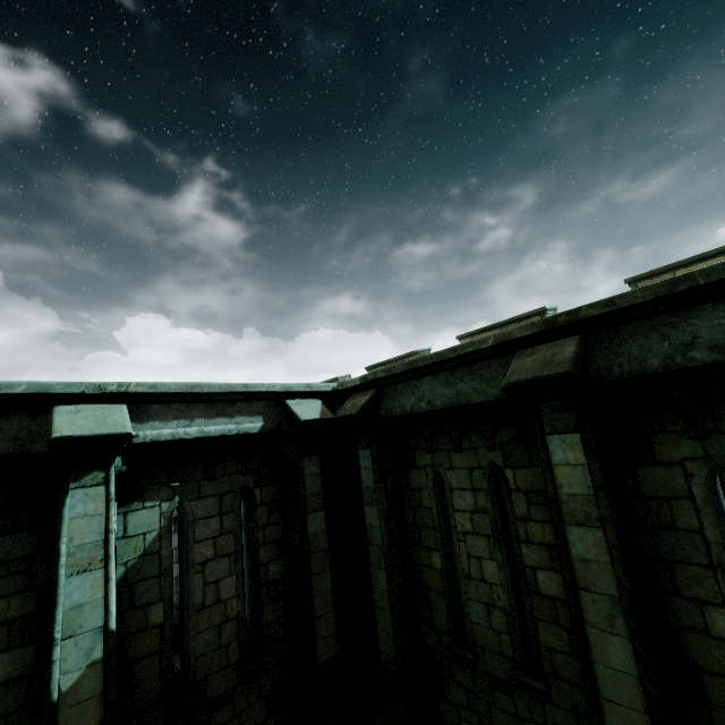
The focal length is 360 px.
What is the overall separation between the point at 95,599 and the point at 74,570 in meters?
0.42

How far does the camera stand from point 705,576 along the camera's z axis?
10.8 ft

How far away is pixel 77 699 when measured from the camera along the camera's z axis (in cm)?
384

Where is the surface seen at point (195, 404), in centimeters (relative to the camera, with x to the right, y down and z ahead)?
(-253, 64, 550)

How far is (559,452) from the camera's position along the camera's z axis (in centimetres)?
385

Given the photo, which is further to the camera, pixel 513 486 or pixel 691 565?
pixel 513 486

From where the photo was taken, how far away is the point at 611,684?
3.42m

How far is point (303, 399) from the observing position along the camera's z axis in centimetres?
660

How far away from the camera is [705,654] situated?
3277 millimetres

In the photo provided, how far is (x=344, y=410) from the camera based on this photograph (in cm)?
626

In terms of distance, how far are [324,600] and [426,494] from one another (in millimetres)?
2388

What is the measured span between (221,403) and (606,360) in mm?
5214

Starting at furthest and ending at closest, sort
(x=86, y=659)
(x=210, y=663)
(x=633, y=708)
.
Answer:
1. (x=210, y=663)
2. (x=86, y=659)
3. (x=633, y=708)

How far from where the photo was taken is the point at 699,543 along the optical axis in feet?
10.9

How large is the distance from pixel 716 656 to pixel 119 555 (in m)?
6.46

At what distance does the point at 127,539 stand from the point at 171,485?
80 centimetres

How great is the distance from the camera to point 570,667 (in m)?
4.10

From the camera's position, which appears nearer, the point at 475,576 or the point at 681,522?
the point at 681,522

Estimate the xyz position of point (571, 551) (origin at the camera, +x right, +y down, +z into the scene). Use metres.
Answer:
(2.15, 1.94, 3.72)

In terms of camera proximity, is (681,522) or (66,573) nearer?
(681,522)

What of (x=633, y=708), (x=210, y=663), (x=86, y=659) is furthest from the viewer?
(x=210, y=663)

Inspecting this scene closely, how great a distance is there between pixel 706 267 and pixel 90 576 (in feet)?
22.8

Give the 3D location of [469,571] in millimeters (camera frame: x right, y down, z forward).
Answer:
(1513, 2955, 5125)
